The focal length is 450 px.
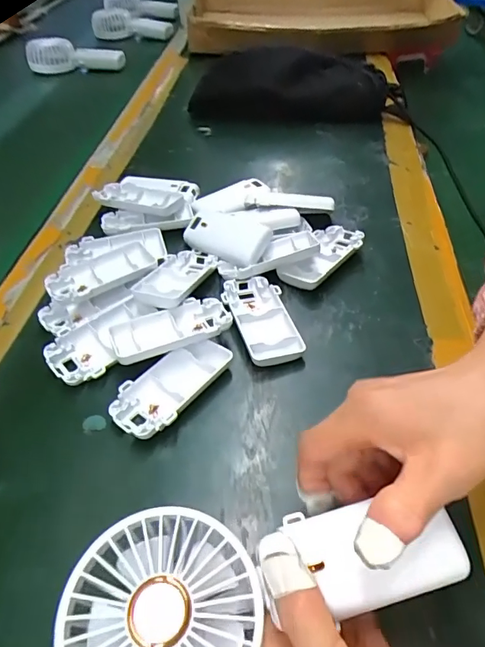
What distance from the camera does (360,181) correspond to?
549mm

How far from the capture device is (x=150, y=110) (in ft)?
2.459

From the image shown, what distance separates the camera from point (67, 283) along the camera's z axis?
405 mm

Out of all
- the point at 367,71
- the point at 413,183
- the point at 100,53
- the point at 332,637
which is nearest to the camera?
the point at 332,637

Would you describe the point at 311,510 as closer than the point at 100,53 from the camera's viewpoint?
Yes

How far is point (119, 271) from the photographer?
1.387 feet

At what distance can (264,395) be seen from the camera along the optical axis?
1.105ft

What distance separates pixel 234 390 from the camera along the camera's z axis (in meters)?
0.343

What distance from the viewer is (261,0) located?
1123mm

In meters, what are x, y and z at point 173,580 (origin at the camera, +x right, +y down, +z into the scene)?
(-0.030, 0.112, 0.197)

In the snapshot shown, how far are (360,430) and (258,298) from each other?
0.210 metres

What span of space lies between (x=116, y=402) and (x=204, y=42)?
90.6 centimetres

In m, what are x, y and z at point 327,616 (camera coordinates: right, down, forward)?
(0.034, 0.117, 0.180)

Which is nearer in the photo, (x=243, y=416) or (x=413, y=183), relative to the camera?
(x=243, y=416)

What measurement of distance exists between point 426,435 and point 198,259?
30.4cm

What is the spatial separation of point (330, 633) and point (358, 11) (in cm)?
139.1

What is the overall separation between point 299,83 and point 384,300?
0.411m

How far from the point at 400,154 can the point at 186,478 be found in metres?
0.500

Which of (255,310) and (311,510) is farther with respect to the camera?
(255,310)

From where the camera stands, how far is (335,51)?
88.4cm

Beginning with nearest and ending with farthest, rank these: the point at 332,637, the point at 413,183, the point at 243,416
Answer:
the point at 332,637 → the point at 243,416 → the point at 413,183

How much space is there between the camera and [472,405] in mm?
201

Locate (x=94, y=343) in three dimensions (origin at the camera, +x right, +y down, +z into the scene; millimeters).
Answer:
(-120, 17, 364)
